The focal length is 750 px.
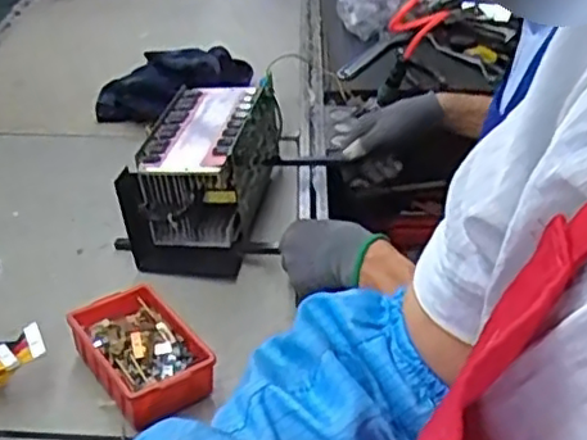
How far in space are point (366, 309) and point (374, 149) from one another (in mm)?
700

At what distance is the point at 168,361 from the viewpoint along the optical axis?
2.353 ft

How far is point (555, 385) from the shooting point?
0.713ft

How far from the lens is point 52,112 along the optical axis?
128.3 cm

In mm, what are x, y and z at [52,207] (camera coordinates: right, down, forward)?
(-338, -19, 1022)

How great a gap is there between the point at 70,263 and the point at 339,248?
0.343m

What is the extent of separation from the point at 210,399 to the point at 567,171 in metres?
0.564

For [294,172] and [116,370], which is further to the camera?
[294,172]

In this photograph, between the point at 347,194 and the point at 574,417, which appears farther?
the point at 347,194

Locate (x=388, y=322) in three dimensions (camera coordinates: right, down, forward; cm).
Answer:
(4.5, 4.9, 35.9)

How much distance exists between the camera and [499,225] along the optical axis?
0.280m

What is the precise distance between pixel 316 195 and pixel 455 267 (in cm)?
75.4

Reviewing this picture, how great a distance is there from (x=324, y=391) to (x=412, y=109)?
0.743m

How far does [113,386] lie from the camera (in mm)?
709

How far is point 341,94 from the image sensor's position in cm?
128.4

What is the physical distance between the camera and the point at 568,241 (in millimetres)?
230

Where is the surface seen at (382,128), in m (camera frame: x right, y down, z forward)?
(0.118, -0.122, 1.036)

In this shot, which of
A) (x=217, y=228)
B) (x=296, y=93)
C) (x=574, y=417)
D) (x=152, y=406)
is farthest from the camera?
(x=296, y=93)

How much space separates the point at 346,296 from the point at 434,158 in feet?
4.072

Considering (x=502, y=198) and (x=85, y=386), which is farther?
(x=85, y=386)

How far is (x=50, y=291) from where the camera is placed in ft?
2.788

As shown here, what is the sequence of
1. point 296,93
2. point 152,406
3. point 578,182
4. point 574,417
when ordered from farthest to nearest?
point 296,93 > point 152,406 > point 578,182 > point 574,417

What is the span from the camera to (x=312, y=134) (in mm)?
1223
